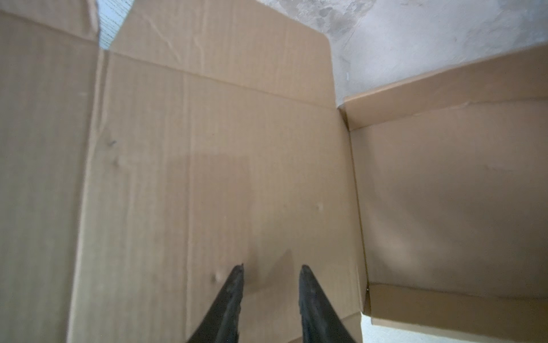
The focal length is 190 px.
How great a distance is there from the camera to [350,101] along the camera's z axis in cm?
16.2

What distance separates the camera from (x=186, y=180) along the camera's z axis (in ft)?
0.313

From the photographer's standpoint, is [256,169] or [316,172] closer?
[256,169]

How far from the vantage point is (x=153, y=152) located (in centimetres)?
9.0

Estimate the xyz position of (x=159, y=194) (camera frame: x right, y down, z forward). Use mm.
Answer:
(-51, 11, 89)

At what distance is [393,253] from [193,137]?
0.187m

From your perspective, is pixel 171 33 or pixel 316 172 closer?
pixel 171 33

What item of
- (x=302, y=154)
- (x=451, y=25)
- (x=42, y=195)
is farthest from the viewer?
(x=451, y=25)

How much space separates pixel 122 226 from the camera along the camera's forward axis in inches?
3.17

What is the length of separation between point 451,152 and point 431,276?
0.324ft

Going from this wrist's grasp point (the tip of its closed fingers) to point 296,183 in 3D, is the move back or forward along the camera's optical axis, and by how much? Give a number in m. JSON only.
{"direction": "forward", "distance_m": 0.035}

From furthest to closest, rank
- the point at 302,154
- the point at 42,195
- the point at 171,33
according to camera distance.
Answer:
the point at 302,154, the point at 171,33, the point at 42,195

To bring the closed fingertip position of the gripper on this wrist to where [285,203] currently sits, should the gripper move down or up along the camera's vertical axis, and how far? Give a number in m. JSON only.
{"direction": "up", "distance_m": 0.030}

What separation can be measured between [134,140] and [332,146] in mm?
129

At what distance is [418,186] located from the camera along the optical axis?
0.172 m

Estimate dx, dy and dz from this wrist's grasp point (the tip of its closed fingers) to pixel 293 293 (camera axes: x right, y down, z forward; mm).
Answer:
(15, 19, 21)

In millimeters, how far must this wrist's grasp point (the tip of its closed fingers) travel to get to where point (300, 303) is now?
20

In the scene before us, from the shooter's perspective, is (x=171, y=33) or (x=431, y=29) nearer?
(x=171, y=33)

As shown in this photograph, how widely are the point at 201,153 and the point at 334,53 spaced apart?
20.3 centimetres

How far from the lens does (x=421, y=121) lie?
0.578ft

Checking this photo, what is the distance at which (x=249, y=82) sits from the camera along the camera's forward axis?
0.396 ft

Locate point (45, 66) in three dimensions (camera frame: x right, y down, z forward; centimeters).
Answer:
(-8.8, -3.8, 7.5)

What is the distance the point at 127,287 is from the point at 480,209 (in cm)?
23.6

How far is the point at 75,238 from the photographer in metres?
0.073

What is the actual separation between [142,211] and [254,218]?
0.178ft

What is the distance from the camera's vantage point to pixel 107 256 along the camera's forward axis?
77mm

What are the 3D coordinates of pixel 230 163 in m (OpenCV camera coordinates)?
(-0.023, -0.003, 0.108)
